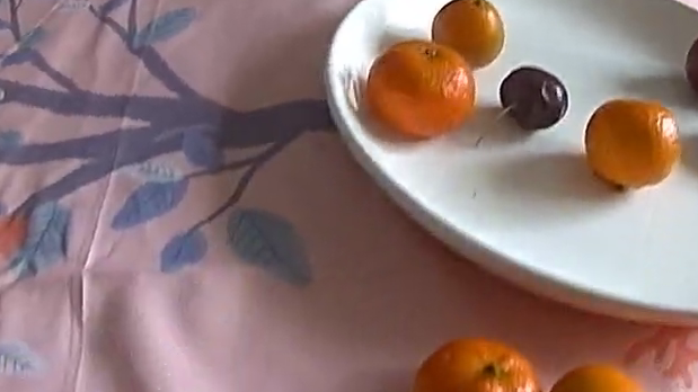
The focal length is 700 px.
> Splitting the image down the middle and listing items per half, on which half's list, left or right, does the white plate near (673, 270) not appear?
left
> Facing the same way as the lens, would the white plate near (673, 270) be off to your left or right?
right
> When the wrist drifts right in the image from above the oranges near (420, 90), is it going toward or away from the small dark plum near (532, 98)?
toward
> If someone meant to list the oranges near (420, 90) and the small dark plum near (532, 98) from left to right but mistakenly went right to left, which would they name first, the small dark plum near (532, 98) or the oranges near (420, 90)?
the small dark plum
